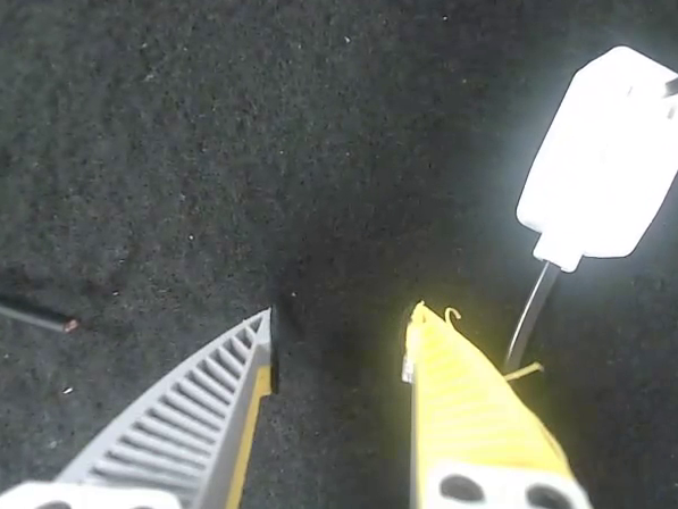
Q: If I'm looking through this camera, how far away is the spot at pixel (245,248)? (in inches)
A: 5.6 in
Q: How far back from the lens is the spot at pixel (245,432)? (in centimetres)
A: 10.2 cm
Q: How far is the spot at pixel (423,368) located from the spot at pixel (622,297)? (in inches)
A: 3.1 in
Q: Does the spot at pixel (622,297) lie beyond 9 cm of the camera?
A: Yes
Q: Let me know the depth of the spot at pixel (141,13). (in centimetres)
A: 14.1 cm
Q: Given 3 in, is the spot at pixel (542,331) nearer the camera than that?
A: No
